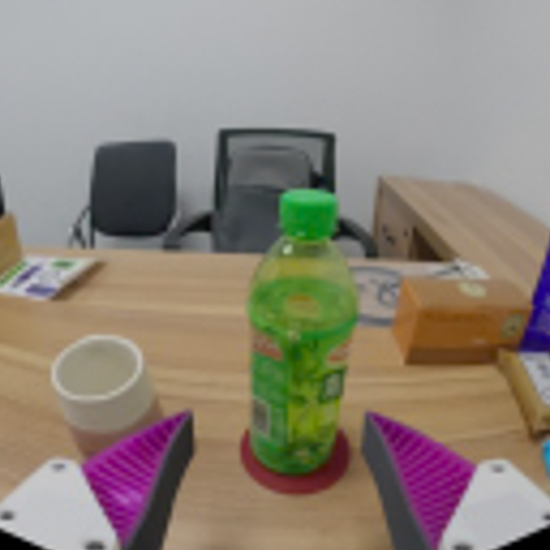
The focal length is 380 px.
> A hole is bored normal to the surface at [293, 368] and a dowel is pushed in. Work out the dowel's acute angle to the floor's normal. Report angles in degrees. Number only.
90
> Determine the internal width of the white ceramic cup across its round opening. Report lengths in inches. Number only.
3
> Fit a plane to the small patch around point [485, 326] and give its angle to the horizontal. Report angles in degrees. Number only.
87
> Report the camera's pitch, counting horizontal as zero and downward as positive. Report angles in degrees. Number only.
27
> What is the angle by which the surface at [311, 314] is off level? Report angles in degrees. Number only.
68
